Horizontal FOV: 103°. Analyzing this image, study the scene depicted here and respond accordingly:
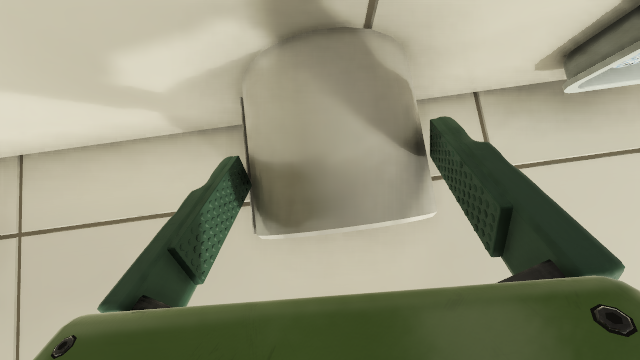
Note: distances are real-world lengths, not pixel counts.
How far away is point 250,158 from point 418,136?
91 mm

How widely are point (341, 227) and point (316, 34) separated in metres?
0.089

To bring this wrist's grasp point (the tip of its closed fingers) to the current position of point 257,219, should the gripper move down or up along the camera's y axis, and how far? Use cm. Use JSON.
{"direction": "down", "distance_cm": 3.5}

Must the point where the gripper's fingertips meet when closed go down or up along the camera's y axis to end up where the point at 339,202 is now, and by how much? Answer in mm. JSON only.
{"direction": "down", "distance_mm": 23}

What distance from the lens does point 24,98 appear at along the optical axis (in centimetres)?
14.3

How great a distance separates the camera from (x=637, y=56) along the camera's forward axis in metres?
0.154

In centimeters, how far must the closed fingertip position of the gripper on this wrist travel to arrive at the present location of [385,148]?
3.7

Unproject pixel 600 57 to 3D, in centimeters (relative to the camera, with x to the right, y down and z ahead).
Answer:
(16.8, -7.3, 15.5)

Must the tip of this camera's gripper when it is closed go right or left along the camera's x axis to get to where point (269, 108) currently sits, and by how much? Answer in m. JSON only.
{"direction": "left", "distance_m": 0.031}

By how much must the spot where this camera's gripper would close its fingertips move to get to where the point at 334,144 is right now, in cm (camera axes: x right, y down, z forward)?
(0.0, -0.2, -3.2)

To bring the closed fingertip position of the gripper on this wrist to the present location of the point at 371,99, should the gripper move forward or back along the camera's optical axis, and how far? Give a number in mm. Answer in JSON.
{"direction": "back", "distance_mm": 27}

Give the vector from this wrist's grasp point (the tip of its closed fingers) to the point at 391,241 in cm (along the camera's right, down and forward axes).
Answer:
(5.1, 6.3, 6.3)

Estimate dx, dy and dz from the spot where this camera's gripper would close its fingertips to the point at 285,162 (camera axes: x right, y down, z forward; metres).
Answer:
(-0.023, 0.005, -0.025)

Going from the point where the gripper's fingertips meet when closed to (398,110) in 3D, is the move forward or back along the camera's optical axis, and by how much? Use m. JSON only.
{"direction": "back", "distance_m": 0.021}

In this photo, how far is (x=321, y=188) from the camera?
0.369 feet

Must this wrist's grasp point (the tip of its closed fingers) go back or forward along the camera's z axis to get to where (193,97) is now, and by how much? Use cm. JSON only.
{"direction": "forward", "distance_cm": 2.1}

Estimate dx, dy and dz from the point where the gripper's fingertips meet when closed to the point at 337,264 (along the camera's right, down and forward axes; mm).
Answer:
(7, 81, 62)

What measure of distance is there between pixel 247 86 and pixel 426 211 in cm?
11.5

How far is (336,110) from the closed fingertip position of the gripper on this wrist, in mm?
35

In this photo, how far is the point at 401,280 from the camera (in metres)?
0.204
